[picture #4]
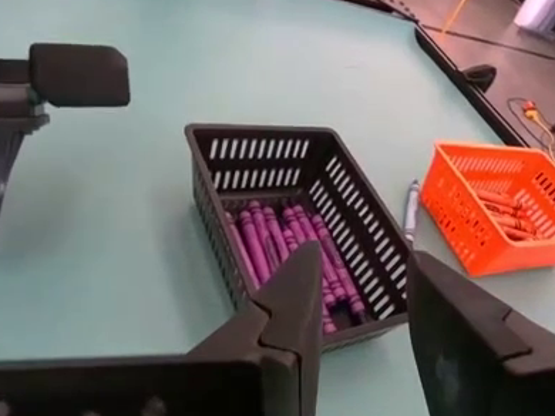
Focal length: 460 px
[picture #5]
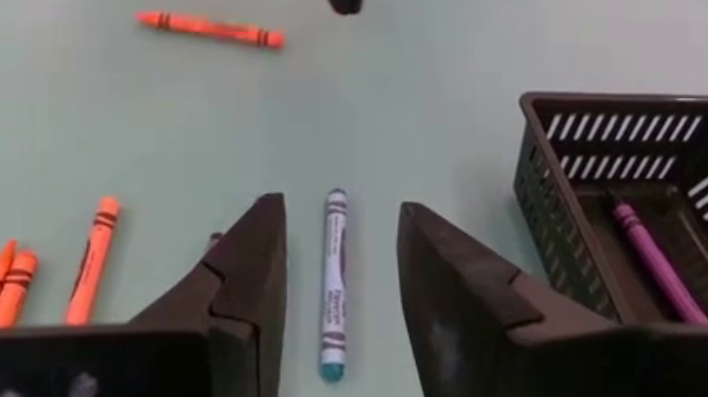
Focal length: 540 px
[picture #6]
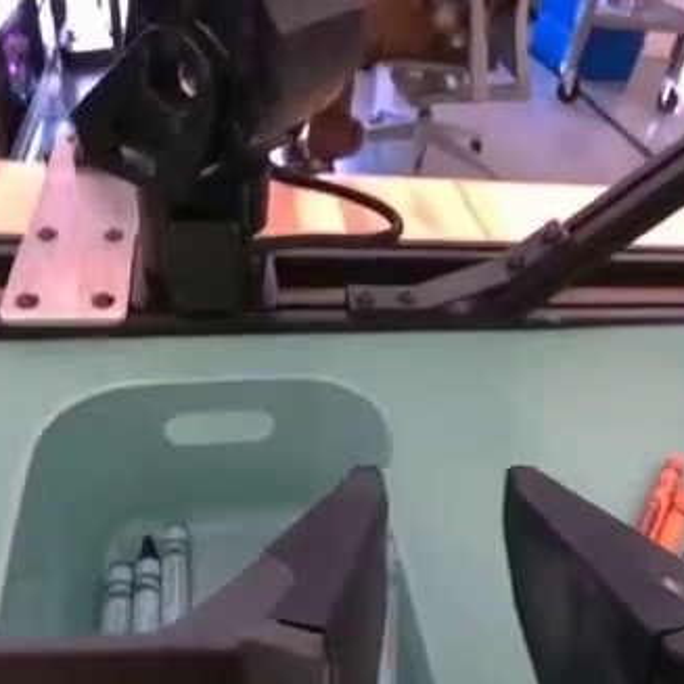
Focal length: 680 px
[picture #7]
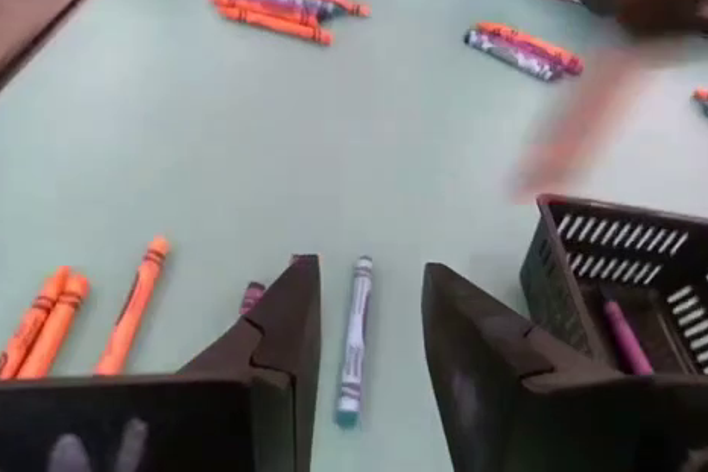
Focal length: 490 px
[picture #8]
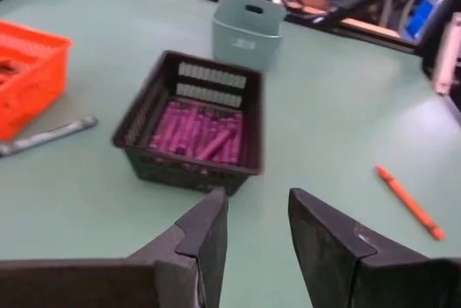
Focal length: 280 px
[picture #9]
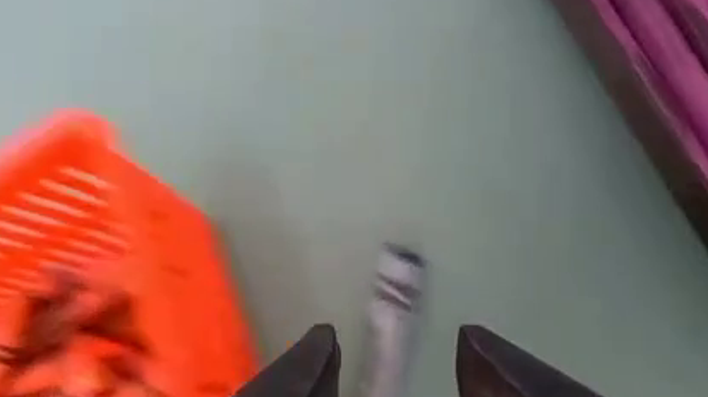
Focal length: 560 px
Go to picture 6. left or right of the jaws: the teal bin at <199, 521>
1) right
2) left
2)
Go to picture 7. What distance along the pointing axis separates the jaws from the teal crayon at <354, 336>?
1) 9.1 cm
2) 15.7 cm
1)
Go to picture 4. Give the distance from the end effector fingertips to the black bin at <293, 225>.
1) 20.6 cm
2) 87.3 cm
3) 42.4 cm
1)
